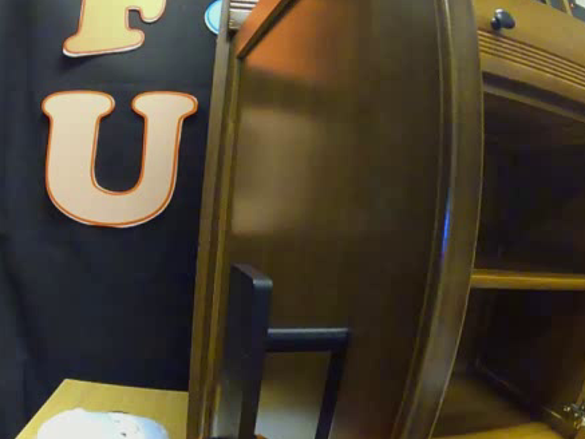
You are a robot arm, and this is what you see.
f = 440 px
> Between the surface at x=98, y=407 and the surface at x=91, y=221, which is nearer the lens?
surface at x=98, y=407
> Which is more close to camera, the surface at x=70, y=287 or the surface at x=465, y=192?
surface at x=465, y=192
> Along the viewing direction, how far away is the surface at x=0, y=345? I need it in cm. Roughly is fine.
77
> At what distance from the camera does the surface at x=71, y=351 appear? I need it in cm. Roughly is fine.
82
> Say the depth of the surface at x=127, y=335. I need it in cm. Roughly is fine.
85
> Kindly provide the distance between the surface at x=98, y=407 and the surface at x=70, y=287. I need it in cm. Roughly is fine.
30
